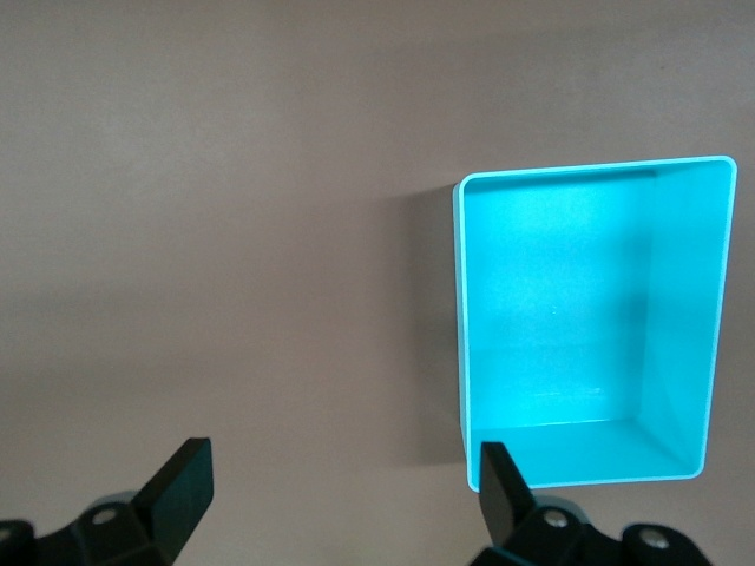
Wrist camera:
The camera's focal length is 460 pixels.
Input: How far do I need to slide sideways to line up with the bin seen at [464, 330] (m)? Positive means right.
Output: +0.094
Input: Depth reading at the bin seen at [464, 330] (m)?
Output: 0.439
